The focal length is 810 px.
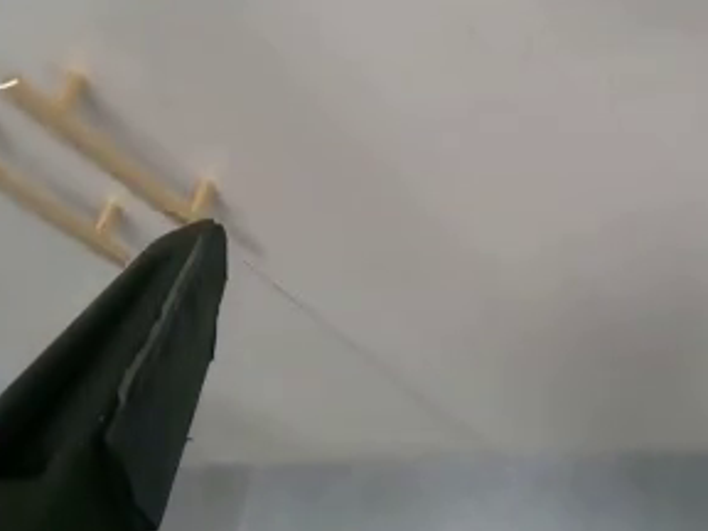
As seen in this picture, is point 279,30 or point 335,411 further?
point 335,411

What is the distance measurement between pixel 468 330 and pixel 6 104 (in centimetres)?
31.5

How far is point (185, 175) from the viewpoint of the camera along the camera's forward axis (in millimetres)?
463

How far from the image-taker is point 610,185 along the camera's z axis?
0.398m

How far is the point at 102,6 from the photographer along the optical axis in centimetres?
36.1

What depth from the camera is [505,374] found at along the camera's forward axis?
2.038 feet

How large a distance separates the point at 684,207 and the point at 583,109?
93mm

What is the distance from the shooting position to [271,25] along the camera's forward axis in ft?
1.153

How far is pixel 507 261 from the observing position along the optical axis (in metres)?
0.480

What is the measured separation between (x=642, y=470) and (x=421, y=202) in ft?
1.756

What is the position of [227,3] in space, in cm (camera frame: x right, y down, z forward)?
(-5.1, -10.9, 34.6)

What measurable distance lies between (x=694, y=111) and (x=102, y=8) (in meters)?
0.262

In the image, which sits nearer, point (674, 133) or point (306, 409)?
point (674, 133)

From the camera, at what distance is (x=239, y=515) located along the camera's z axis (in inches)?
41.81

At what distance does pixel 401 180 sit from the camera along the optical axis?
16.87 inches

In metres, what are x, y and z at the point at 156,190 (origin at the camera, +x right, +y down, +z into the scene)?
(-0.110, -0.043, 0.479)

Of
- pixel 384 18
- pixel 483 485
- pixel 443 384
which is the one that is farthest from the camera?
pixel 483 485

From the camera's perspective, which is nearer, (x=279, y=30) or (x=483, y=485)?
(x=279, y=30)

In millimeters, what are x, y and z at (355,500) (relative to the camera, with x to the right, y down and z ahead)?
(5, 298, 1038)

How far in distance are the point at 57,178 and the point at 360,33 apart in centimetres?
22.9

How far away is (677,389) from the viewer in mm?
595

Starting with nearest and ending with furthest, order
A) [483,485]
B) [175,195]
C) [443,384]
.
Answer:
[175,195] < [443,384] < [483,485]

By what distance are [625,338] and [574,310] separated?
0.052m
